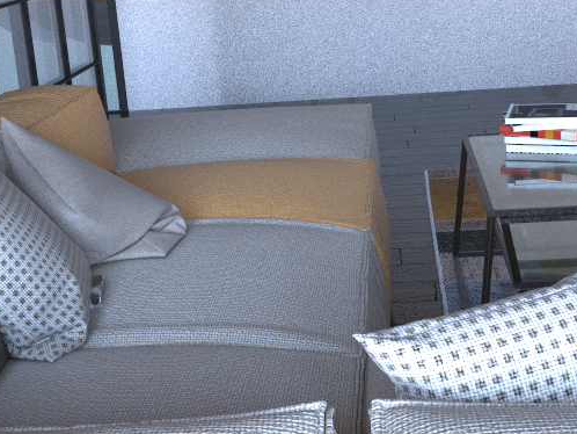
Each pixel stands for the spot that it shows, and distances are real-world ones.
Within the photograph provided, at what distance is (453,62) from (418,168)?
171 cm

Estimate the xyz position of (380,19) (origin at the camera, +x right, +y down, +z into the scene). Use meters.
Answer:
(0.52, -1.11, 5.71)

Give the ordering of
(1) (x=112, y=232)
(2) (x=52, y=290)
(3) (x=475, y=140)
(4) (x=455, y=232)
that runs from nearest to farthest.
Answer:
1. (2) (x=52, y=290)
2. (1) (x=112, y=232)
3. (3) (x=475, y=140)
4. (4) (x=455, y=232)

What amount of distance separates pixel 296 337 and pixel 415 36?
421 centimetres

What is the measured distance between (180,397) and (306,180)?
122 cm

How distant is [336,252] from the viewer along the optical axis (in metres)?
2.17

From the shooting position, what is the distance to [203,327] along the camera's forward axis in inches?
69.7

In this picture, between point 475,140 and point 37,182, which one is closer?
point 37,182

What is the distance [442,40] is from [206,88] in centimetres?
138

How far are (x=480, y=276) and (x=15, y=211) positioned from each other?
5.22ft

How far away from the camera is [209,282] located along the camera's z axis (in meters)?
1.94

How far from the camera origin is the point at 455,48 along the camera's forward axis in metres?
5.72

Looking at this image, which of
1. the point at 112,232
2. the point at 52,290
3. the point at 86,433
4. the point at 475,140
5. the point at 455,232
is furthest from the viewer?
the point at 455,232

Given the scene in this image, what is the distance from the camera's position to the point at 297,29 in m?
5.77

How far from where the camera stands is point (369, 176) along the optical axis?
9.22 feet

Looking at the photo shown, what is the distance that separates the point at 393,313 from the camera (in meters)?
2.80

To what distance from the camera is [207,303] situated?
1.86 metres

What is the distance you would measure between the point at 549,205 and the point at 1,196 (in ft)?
3.84

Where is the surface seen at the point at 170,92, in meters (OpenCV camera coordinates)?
(-0.68, -0.72, 5.94)

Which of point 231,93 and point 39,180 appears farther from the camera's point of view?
point 231,93

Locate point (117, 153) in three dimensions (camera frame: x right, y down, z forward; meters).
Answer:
(-0.54, -0.20, 3.24)

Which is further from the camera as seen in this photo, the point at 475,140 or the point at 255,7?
the point at 255,7

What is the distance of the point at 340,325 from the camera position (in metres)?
1.82
